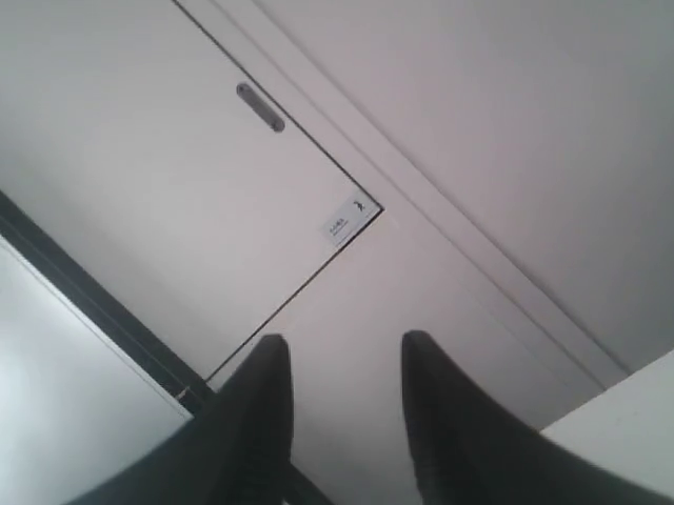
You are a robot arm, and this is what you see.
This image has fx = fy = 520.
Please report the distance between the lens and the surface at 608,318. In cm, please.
105.6 centimetres or so.
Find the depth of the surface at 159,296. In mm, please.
About 1228 millimetres.
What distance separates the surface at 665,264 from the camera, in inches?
It's 39.6 inches away.
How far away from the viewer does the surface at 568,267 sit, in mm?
Looks like 1041 millimetres.
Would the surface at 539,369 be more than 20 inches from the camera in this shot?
Yes.
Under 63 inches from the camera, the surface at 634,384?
Yes.
